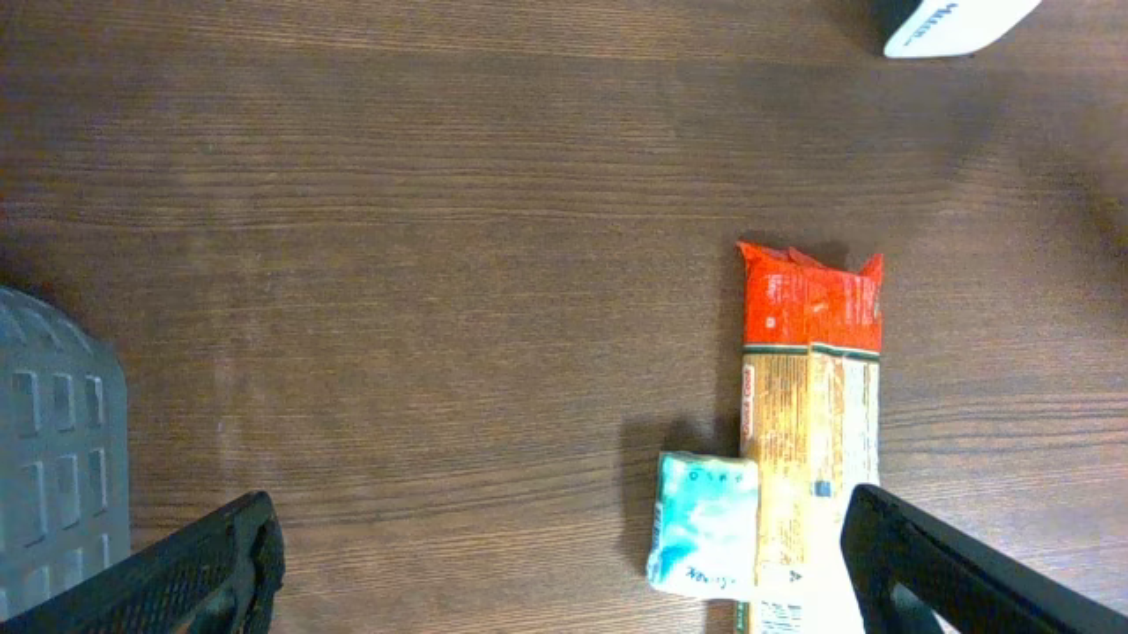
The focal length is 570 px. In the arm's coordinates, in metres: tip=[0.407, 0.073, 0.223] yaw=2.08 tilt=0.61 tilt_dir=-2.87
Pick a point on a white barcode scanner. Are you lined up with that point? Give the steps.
White barcode scanner: pixel (949, 27)
Where the gripper would land if lowered vertically: (497, 431)
Offset right in the picture ≈ 0.286 m
Offset up in the picture ≈ 0.263 m
Picture right, in the arm's axes = (cos(yaw), sin(yaw)) = (cos(2.08), sin(2.08)) = (-0.487, 0.873)
Picture up, in the arm's axes = (-sin(yaw), cos(yaw)) = (-0.873, -0.487)
Move = offset right · picture right + offset up · picture up = 0.286 · (-0.487, 0.873) + 0.263 · (-0.873, -0.487) = (-0.369, 0.122) m
Goal = tip + move = (0.407, 0.073) + (-0.369, 0.122) = (0.038, 0.195) m
Distance to move = √((-0.369)² + 0.122²) = 0.389 m
Lined up (within 0.02 m)? 0.389 ≥ 0.02, so no
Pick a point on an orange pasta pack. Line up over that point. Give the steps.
Orange pasta pack: pixel (813, 305)
Where the gripper would land if lowered vertically: (497, 431)
Offset right in the picture ≈ 0.180 m
Offset up in the picture ≈ 0.074 m
Picture right, in the arm's axes = (cos(yaw), sin(yaw)) = (cos(2.08), sin(2.08)) = (-0.487, 0.873)
Picture up, in the arm's axes = (-sin(yaw), cos(yaw)) = (-0.873, -0.487)
Move = offset right · picture right + offset up · picture up = 0.180 · (-0.487, 0.873) + 0.074 · (-0.873, -0.487) = (-0.152, 0.121) m
Goal = tip + move = (0.407, 0.073) + (-0.152, 0.121) = (0.255, 0.194) m
Distance to move = √((-0.152)² + 0.121²) = 0.194 m
Lined up before moving (within 0.02 m)? 0.194 ≥ 0.02, so no
